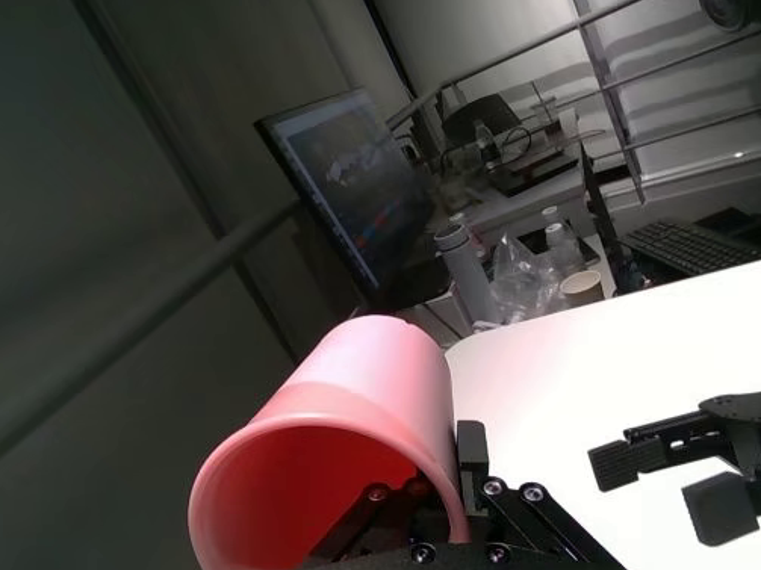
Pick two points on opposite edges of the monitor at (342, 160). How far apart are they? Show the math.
Actual size: about 35.8 cm
Endpoints: (308, 105), (404, 258)
Size in the image = sqrt((404 - 308)^2 + (258 - 105)^2) = 181 px
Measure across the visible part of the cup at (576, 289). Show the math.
Actual size: about 6.1 cm
Endpoints: (564, 293), (599, 284)
Size in the image = sqrt((599 - 564)^2 + (293 - 284)^2) = 36 px
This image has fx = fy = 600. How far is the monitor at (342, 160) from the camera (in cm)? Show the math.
Distance from the camera = focal length * actual size / size in the image = 600 * 35.8 / 181 = 118.7 cm
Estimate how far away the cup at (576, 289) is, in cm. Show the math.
Distance from the camera = focal length * actual size / size in the image = 600 * 6.1 / 36 = 101.7 cm
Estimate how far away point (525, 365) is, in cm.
69.9
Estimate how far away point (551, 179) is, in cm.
161.5
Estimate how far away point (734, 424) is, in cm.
24.5
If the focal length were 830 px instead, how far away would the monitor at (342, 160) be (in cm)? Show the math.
Distance from the camera = focal length * actual size / size in the image = 830 * 35.8 / 181 = 164.2 cm
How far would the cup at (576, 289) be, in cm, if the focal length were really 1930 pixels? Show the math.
Distance from the camera = focal length * actual size / size in the image = 1930 * 6.1 / 36 = 327.0 cm
